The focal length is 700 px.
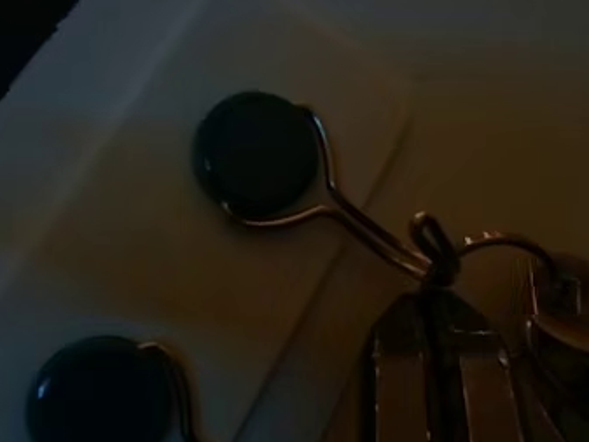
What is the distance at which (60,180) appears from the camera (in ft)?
0.34

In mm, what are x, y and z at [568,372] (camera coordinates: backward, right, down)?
(-105, 43, 24)

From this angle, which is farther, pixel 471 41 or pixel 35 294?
pixel 471 41

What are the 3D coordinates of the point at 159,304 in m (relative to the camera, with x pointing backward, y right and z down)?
(-0.104, -0.019, 0.012)

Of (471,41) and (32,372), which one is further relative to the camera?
(471,41)

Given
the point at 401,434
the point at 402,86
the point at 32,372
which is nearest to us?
the point at 401,434

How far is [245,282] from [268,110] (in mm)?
27

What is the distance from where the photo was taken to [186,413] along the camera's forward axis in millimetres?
100

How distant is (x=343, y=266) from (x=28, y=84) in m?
0.05

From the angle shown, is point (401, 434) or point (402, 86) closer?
point (401, 434)

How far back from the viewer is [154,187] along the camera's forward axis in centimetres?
10.7

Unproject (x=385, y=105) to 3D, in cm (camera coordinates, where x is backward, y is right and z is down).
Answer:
(-12.1, 1.6, -2.0)

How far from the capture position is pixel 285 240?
0.11m

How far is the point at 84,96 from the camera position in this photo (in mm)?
108

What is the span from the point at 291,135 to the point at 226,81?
1.4 centimetres

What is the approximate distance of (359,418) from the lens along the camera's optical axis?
0.08 meters

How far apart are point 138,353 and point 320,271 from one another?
3.0 centimetres

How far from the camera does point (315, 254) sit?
0.11 metres

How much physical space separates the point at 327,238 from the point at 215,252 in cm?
1.8

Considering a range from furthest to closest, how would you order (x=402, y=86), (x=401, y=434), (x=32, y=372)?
(x=402, y=86)
(x=32, y=372)
(x=401, y=434)

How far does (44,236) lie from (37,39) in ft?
0.10

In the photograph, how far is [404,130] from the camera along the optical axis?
121 mm

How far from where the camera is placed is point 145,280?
10.4 cm
